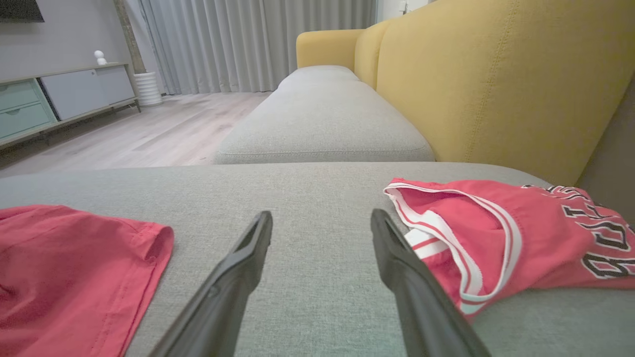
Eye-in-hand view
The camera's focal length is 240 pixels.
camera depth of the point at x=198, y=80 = 11.6 feet
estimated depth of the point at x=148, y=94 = 9.5 feet
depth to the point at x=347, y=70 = 6.9 feet
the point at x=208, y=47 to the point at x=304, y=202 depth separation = 9.9 feet
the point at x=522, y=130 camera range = 1.6 feet
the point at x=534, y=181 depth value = 1.2 feet
